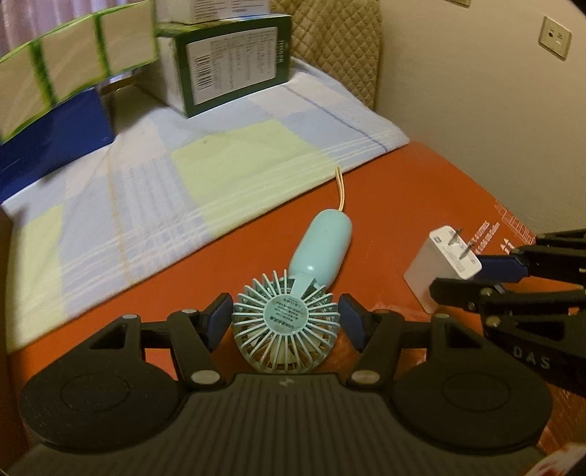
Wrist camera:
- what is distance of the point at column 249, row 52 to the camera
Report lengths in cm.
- The point at column 249, row 52 sits about 33.4 cm away.
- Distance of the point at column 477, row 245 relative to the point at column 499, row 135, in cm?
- Roughly 59.0 cm.
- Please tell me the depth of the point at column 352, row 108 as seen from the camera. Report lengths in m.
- The depth is 0.373 m.
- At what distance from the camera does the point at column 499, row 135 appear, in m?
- Its depth is about 0.551 m.
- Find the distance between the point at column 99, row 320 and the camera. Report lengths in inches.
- I'd say 6.5 in.
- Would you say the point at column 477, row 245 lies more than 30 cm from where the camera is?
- no
